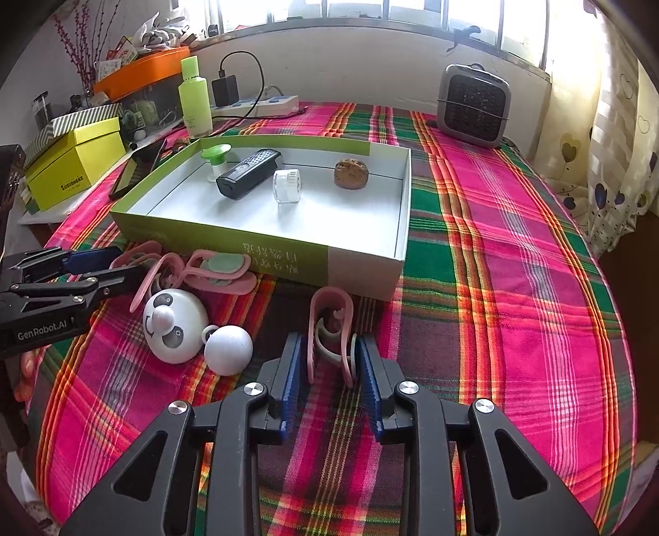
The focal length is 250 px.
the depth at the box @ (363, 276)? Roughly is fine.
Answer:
Roughly 132 millimetres.
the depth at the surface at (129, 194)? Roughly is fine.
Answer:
Roughly 175 millimetres.
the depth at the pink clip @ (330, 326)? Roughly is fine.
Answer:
Roughly 133 millimetres.
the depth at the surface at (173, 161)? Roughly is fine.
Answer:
Roughly 220 millimetres.
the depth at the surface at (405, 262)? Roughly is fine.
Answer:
Roughly 164 millimetres.
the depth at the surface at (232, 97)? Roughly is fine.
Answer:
Roughly 406 millimetres.
